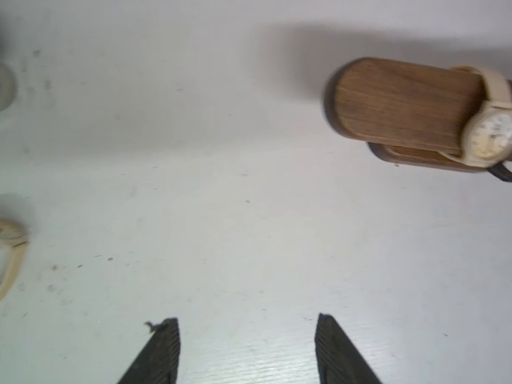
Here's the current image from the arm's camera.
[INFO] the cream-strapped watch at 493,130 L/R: right
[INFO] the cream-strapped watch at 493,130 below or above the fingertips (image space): above
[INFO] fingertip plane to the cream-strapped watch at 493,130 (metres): 0.102
